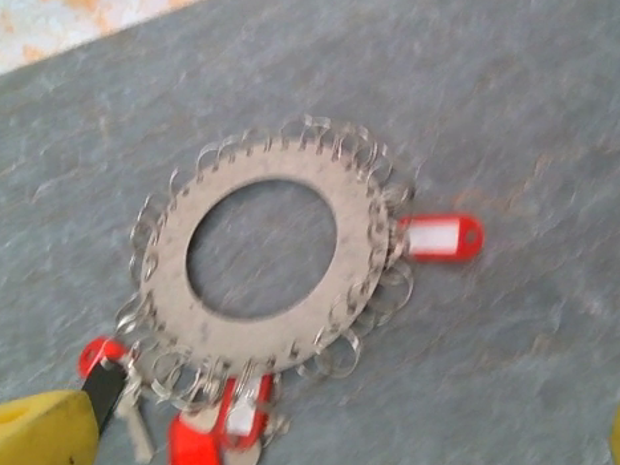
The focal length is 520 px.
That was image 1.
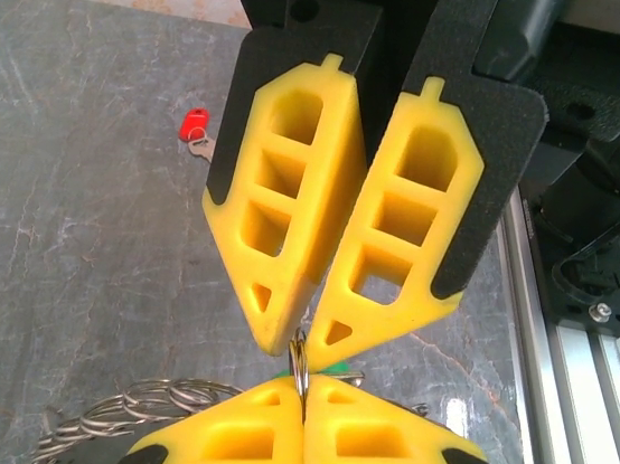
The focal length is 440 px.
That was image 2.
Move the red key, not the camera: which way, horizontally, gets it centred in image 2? right
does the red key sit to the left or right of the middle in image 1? right
